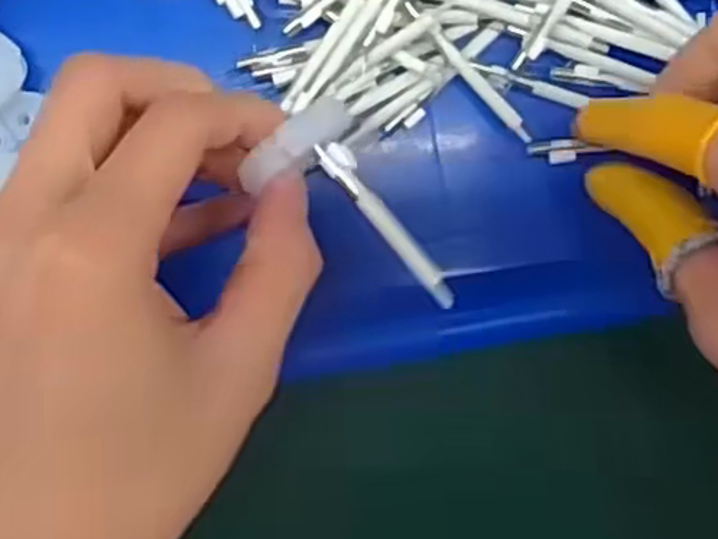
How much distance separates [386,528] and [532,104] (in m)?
0.288

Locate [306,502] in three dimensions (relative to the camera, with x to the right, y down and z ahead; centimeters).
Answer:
(-2.9, 12.3, 51.4)

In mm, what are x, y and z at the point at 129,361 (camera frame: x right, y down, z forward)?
(-53, 21, 210)

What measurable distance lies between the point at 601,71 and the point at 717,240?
0.248ft

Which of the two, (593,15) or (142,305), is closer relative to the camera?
(142,305)

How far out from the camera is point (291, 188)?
0.821 ft

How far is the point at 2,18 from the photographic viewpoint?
0.953 ft

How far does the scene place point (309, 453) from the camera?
0.515 m

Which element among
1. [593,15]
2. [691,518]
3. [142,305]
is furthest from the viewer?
[691,518]

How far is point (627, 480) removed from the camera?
49.9 centimetres

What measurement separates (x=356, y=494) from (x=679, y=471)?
6.52 inches

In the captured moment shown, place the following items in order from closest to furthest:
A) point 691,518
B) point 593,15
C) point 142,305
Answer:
point 142,305 → point 593,15 → point 691,518

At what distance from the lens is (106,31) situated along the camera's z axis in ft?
0.990

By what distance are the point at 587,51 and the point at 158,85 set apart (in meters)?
0.147

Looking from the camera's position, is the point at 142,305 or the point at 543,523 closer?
the point at 142,305

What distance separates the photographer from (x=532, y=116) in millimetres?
308

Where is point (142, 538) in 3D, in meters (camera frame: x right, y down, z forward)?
(-0.054, 0.065, 0.233)

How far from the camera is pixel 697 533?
48.2 centimetres

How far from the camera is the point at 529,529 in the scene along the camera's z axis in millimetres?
512

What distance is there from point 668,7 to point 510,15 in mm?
54

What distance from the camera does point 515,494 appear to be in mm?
514

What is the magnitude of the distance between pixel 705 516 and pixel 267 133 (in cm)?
34.2
